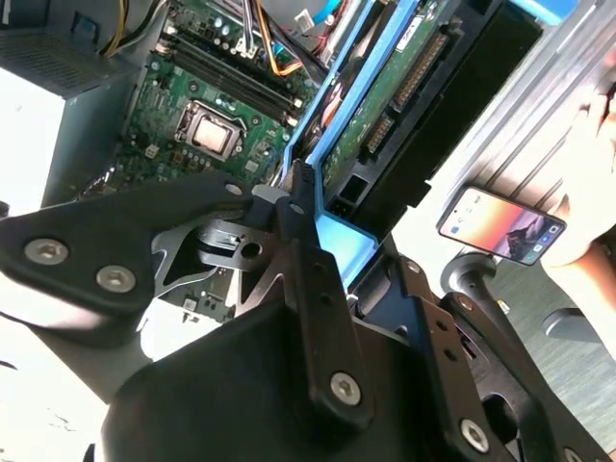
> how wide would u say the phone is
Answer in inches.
3.0 in
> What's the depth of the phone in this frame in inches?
20.0 in
